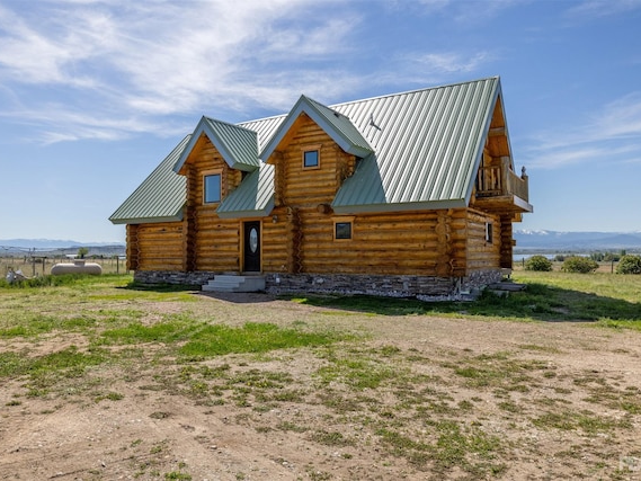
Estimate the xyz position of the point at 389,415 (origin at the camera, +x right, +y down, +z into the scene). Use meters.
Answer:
(0.83, 2.10, 6.24)

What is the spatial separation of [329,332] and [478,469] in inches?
274

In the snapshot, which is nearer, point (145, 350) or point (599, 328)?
point (145, 350)

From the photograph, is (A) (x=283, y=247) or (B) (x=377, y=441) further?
(A) (x=283, y=247)

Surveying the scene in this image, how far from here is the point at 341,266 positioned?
21.0m

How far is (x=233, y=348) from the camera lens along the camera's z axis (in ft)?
32.7

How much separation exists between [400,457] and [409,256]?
14.7 metres

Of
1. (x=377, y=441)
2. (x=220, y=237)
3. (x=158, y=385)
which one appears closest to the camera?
(x=377, y=441)

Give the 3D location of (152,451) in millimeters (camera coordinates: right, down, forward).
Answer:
(-1678, 2105, 5115)

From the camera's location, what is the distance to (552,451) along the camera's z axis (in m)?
5.26

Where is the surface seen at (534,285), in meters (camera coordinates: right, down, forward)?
(9.78, 2.06, 23.81)

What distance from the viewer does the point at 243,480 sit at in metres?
4.57

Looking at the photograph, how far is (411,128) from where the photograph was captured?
22.3m

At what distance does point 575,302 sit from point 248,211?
43.8ft

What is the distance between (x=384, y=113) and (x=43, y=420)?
2098cm

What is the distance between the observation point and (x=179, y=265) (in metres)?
26.3

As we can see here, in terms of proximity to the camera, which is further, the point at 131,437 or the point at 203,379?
the point at 203,379

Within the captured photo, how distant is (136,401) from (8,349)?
4644 mm

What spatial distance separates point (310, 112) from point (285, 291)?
767 cm

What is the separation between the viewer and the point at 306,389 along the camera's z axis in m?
7.26

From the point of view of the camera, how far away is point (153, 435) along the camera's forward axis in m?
5.54

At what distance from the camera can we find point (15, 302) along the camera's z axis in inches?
706

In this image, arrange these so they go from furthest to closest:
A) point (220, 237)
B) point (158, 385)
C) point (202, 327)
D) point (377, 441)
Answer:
point (220, 237)
point (202, 327)
point (158, 385)
point (377, 441)
